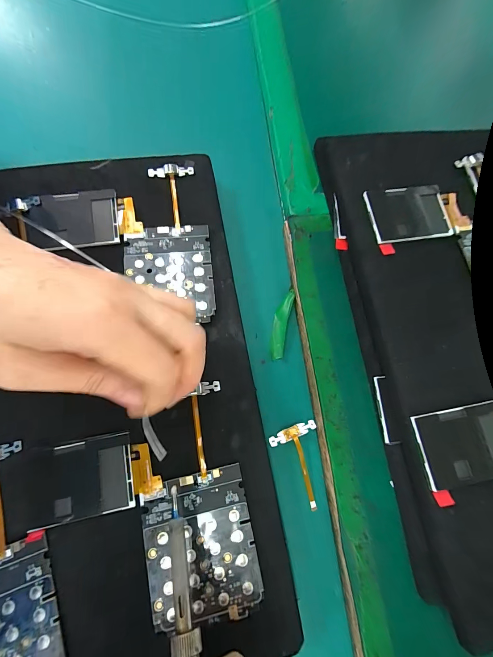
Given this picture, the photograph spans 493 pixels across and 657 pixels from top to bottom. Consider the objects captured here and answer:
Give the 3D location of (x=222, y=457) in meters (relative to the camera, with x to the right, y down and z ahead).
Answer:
(-0.015, 0.082, 0.190)

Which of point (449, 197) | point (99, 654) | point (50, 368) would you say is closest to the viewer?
point (50, 368)

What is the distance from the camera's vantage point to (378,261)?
0.219 metres

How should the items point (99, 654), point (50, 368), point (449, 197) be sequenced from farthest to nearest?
point (449, 197), point (99, 654), point (50, 368)

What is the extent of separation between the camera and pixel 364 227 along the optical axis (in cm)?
22.5

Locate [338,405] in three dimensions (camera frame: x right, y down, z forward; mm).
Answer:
(65, 55, 211)

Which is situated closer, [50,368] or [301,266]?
[50,368]

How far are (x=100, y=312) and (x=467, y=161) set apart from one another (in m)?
0.298

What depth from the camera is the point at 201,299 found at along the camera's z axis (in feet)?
0.695

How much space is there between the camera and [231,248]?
272 mm

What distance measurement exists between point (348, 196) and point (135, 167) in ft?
0.567

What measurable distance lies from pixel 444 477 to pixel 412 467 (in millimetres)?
16

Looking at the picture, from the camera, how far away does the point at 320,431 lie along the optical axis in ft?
0.702

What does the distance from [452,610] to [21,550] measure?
9.72 inches

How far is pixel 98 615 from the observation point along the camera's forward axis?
0.557 ft

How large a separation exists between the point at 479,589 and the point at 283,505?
0.117 metres

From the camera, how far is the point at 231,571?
171 mm

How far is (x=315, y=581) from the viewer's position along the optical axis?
0.657ft

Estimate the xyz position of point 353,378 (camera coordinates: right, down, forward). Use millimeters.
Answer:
(78, 36, 216)

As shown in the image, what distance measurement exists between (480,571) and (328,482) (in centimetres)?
9.2

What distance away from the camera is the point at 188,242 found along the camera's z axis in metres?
0.225

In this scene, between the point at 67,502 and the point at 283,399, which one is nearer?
the point at 67,502

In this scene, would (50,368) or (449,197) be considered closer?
(50,368)
